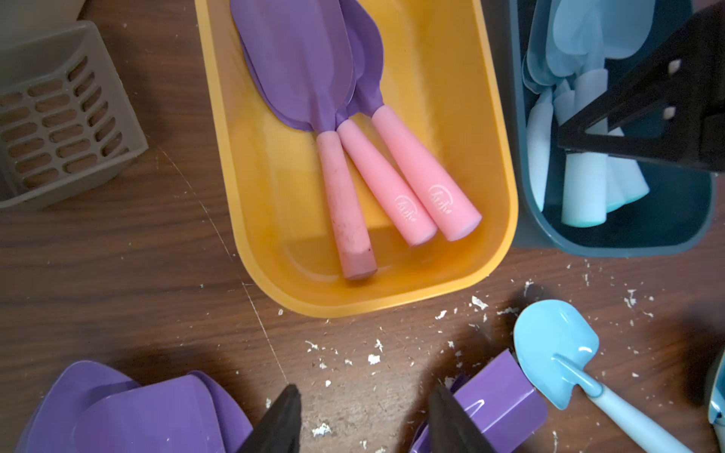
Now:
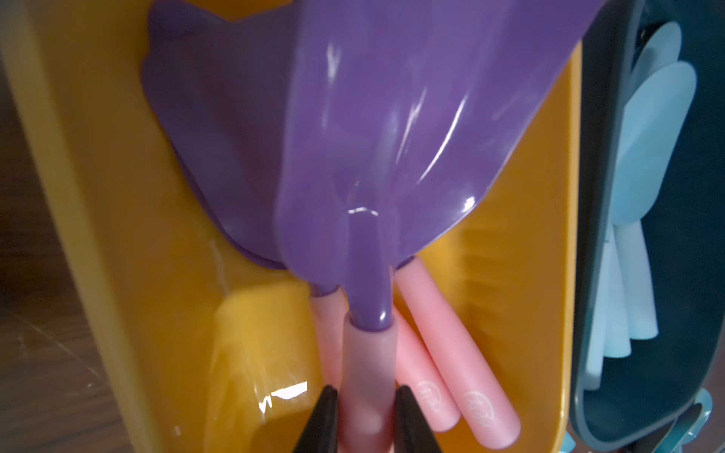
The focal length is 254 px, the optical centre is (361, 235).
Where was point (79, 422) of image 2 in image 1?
[177, 215]
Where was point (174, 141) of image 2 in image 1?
[239, 40]
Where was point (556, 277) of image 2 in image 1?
[478, 85]
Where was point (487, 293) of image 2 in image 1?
[451, 142]
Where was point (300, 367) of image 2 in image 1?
[313, 203]
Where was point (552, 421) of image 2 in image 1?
[502, 200]
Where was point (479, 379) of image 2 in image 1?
[439, 179]
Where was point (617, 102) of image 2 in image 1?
out of view
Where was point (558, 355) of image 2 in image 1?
[493, 142]
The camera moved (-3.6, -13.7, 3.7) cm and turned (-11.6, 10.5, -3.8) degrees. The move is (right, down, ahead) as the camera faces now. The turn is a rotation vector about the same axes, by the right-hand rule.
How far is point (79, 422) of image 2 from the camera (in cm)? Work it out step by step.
In image 1: (177, 215)
Lens distortion: small, but non-square pixels can throw off triangulation
Depth ≈ 11.4 cm
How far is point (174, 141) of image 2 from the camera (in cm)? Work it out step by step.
In image 1: (239, 40)
Lens distortion: small, but non-square pixels can throw off triangulation
Depth ≈ 9.6 cm
